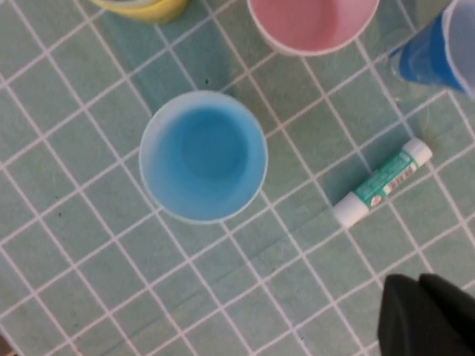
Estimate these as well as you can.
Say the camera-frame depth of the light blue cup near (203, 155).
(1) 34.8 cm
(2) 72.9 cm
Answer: 1
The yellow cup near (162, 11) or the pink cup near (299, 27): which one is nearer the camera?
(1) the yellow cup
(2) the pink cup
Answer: 1
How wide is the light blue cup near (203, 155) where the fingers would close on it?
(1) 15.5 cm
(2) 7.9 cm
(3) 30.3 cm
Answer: 2
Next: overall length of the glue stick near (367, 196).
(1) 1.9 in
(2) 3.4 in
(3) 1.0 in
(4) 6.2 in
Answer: 2
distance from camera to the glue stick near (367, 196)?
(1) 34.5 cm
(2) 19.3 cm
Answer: 1
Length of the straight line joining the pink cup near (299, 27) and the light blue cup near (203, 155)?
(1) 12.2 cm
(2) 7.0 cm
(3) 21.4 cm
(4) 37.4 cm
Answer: 1
